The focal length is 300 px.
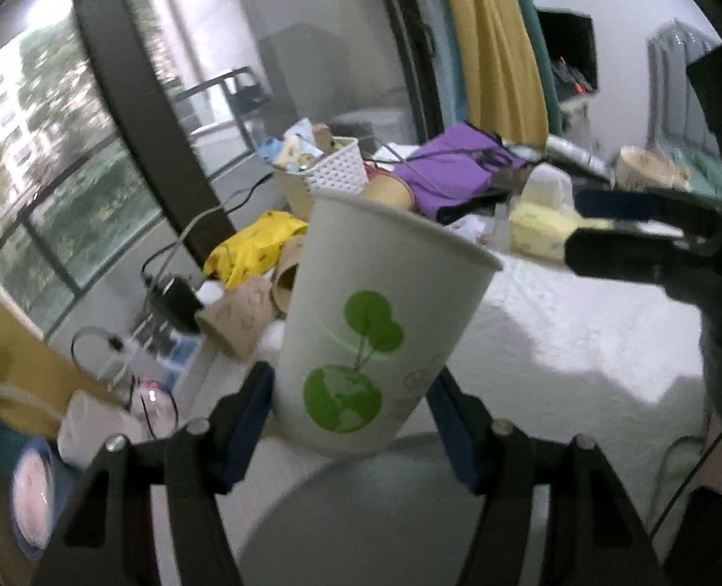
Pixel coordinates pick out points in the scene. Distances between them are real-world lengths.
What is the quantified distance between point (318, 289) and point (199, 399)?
28.8 centimetres

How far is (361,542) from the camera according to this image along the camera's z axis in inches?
6.40

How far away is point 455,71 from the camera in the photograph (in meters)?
0.810

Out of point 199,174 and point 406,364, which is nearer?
point 406,364

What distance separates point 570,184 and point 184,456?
385 millimetres

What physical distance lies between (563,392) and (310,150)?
0.388m

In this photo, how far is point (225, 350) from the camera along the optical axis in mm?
318

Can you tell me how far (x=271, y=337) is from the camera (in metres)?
0.322

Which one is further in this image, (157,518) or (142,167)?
(142,167)

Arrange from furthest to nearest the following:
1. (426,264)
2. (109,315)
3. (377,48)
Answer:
(377,48) > (109,315) > (426,264)

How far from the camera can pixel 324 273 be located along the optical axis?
83 millimetres

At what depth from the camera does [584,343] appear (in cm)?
22.1

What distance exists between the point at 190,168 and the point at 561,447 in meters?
0.470

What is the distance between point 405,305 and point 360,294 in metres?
0.012

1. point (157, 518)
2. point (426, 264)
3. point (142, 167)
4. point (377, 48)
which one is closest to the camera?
point (426, 264)

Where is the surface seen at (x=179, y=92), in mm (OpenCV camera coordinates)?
(-271, -307, 318)

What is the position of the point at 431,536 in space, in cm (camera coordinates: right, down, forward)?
(5.2, 17.0, 15.5)

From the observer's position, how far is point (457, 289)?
7.8cm

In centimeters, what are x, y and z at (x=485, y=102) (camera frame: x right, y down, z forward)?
(41.9, -62.4, 78.3)

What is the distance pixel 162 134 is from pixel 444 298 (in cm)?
41.6

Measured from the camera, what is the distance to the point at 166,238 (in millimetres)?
407

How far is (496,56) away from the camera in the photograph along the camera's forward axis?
0.637 meters

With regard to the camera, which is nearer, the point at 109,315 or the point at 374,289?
the point at 374,289
